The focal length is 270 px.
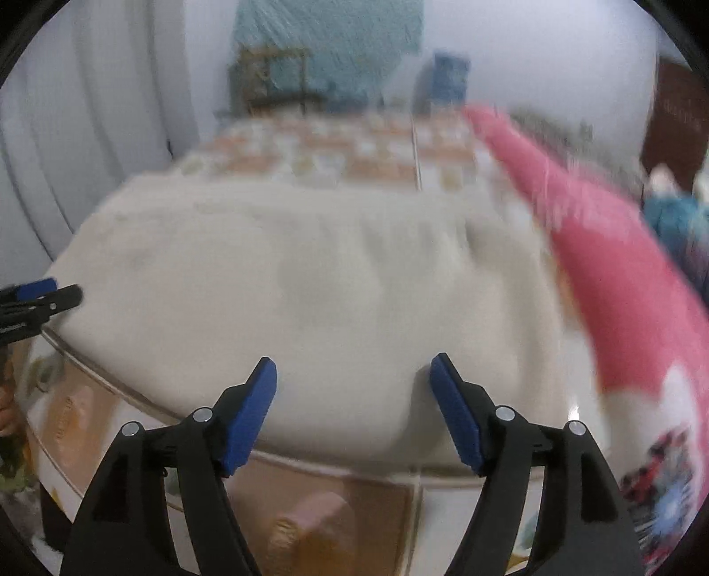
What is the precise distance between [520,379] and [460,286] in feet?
0.23

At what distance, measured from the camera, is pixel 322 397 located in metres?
0.12

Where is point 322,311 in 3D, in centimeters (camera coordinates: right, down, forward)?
(-1.6, 1.1, 15.6)

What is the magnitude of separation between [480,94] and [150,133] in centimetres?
210.4

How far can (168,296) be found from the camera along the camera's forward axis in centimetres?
15.9

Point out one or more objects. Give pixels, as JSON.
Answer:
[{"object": "pink blanket", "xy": [611, 265]}]

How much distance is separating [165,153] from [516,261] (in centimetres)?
194.3

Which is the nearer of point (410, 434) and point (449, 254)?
point (410, 434)

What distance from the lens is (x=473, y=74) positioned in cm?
122.9

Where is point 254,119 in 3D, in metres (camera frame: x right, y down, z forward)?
(-0.233, -0.417, 0.535)

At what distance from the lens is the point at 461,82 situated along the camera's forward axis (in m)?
1.26

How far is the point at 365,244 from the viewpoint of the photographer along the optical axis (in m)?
0.18

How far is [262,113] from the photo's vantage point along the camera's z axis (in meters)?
1.14

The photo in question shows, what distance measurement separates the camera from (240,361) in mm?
131

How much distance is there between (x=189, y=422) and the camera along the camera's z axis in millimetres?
67

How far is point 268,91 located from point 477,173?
1.85m

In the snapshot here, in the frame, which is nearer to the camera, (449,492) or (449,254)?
(449,492)
